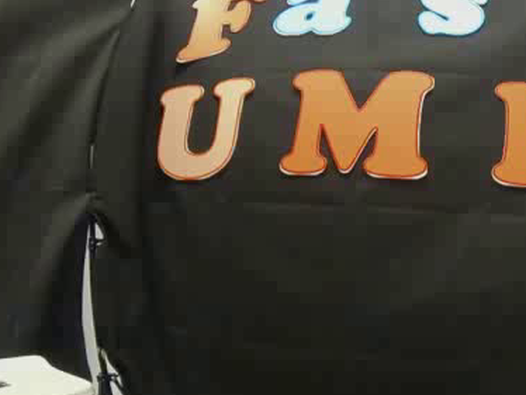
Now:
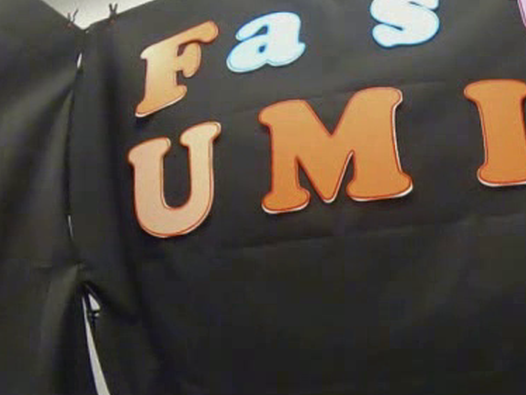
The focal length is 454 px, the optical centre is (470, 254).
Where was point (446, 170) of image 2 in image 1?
[463, 162]
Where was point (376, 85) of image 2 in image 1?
[411, 68]
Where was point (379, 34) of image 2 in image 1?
[424, 20]
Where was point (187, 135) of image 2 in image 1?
[221, 87]
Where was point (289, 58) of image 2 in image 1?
[333, 29]
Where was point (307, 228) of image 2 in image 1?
[318, 194]
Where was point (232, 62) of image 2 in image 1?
[279, 25]
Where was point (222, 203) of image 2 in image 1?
[242, 156]
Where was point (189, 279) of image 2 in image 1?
[194, 223]
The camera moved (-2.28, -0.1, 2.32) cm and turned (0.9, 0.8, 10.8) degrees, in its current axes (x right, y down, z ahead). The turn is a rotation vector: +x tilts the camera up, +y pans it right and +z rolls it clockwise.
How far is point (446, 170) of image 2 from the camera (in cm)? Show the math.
In image 1: (463, 162)
Lens distortion: too large to triangulate
Depth by eye ≈ 107.1 cm
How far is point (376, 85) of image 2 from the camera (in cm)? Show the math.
In image 1: (411, 68)
Lens distortion: too large to triangulate
Depth by eye ≈ 107.5 cm
